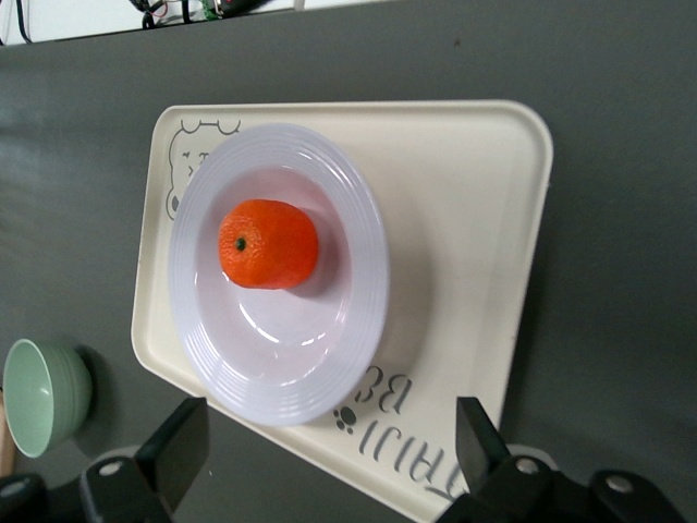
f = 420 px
Does the orange measure wider than 0.2 m across? Answer yes or no.
Answer: no
From where this photo was taken, how far away is the tray?
Answer: 0.269 m
What is the distance between the camera and the plate?
Answer: 0.346 m
